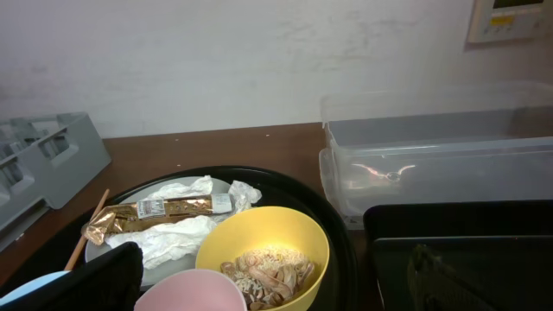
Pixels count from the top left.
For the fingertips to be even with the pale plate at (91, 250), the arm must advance 172 millimetres.
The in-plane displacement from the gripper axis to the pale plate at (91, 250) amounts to 212 millimetres left and 163 millimetres down.
